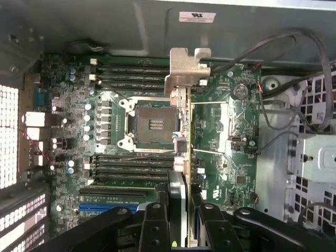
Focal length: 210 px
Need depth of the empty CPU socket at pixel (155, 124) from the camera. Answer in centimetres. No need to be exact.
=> Around 28 centimetres.
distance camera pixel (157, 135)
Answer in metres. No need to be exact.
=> Around 0.28 metres.
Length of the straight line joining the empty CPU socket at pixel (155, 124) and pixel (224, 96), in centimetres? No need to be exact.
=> Around 10 centimetres.
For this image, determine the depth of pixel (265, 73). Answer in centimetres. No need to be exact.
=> Around 30 centimetres.
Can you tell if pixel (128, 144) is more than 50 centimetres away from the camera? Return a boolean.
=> False
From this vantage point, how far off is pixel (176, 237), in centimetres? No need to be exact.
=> Around 13 centimetres.
